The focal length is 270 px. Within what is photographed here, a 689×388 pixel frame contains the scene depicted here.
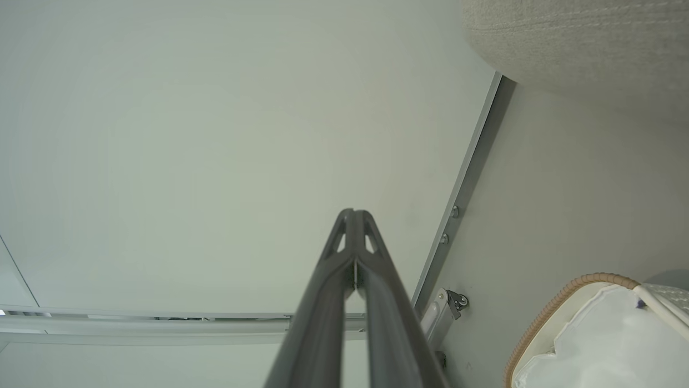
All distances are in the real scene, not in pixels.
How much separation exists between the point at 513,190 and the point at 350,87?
0.442 metres

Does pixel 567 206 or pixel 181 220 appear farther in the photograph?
pixel 181 220

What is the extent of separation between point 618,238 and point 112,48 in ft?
3.029

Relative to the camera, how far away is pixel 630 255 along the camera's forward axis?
1.264ft

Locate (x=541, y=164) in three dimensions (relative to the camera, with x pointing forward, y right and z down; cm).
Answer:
(55.6, 41.0, -6.2)

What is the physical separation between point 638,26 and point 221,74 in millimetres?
588

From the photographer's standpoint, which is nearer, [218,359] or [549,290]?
[549,290]

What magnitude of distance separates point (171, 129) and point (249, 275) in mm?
438

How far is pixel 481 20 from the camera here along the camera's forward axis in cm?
27.0

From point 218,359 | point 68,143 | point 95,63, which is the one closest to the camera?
point 95,63

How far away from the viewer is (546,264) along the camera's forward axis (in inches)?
20.76

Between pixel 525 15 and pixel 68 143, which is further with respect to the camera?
pixel 68 143

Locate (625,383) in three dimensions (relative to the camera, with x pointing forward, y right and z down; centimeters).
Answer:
(33.0, 37.1, 24.9)

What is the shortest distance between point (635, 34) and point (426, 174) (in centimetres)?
56.5

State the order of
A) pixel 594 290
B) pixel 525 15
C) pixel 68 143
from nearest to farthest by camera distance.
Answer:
pixel 525 15
pixel 594 290
pixel 68 143

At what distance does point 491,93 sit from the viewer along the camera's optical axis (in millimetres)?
621

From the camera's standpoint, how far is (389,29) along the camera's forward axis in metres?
0.539

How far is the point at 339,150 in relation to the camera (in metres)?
0.646

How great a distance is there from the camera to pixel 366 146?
0.649 metres

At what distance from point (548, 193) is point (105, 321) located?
3.757 feet

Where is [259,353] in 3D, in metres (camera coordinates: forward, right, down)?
(0.726, -0.229, 0.429)

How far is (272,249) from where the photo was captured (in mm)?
755

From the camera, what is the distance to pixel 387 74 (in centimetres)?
57.9
